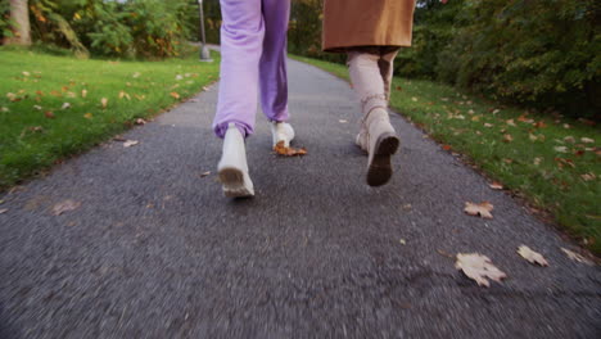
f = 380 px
Prompt: What's the z-distance of the sneaker sole at (382, 159) from the camera?
Response: About 123.2 centimetres

Prompt: Please, the length of the cream ankle boot at (378, 145)?
Response: About 25.1 centimetres

Prompt: In this image, is the white sneaker at (234, 166) narrower than 5 centimetres? Answer yes or no.
Response: No

Prompt: Given the white sneaker at (234, 166) and the leaf on path at (478, 269), return the one farther from the camera.
Response: The white sneaker

Prompt: What's the length of the vector from the white sneaker at (234, 166) to the sneaker sole at (382, 159)?
Response: About 47.0 centimetres

